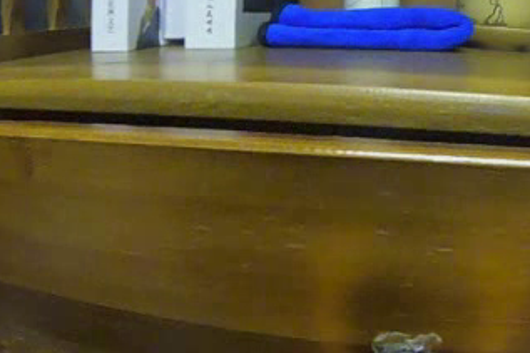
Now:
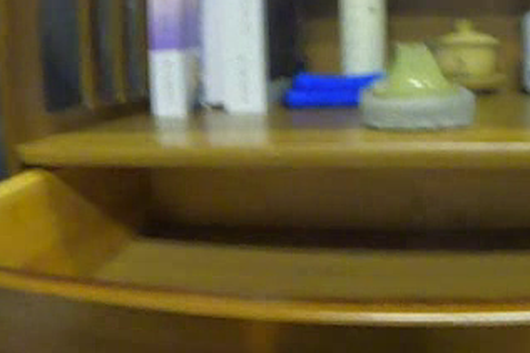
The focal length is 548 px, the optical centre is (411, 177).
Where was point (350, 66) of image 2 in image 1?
[353, 1]
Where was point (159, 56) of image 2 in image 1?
out of view
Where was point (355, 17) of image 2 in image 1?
out of view
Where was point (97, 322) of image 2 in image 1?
moved
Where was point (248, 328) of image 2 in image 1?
moved
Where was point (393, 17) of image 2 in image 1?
out of view
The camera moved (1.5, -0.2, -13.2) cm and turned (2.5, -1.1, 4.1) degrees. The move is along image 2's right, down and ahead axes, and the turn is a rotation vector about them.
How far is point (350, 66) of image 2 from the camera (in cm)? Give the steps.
Same point in image 1: (353, 1)
Lens distortion: too large to triangulate
Depth by eye: about 54.1 cm
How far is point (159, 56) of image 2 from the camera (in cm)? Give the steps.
Same point in image 1: out of view, so can't triangulate
Depth by eye: about 43.8 cm
